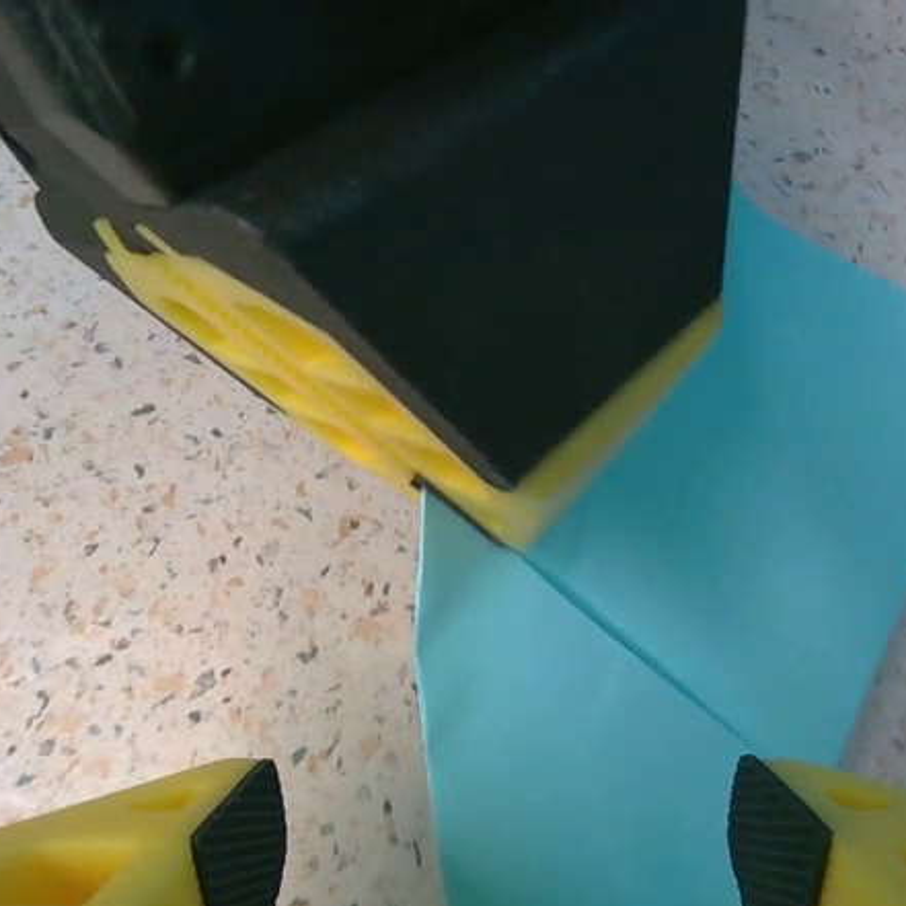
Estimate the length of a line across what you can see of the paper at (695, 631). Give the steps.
True size ~ 8.9 cm
Edges: (425, 515), (859, 702)
Size in the image = sqrt((859 - 425)**2 + (702 - 515)**2) = 473 px
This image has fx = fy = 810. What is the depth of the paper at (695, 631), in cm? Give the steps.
Distance from the camera = focal length * true size / size in the image = 810 * 8.9 / 473 = 15.2 cm
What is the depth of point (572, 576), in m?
0.153
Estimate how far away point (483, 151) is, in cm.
6.1
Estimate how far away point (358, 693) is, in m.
0.142
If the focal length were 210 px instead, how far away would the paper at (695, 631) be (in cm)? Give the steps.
Distance from the camera = focal length * true size / size in the image = 210 * 8.9 / 473 = 4.0 cm
